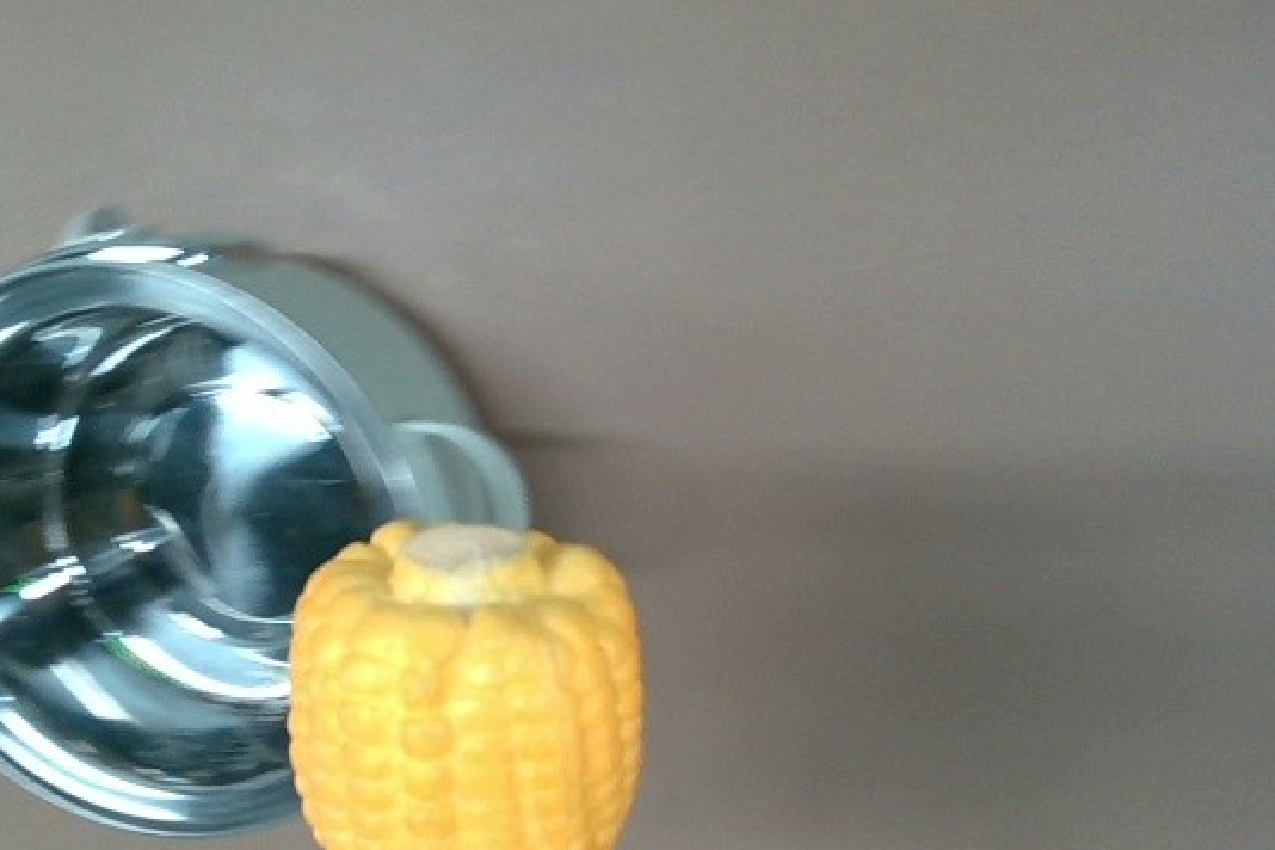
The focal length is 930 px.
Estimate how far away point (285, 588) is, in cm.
47.9
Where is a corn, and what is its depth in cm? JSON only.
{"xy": [466, 724], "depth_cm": 10.8}
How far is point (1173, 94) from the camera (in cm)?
38.3
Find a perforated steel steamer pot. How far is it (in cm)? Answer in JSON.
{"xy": [125, 445], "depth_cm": 45.9}
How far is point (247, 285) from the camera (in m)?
0.353
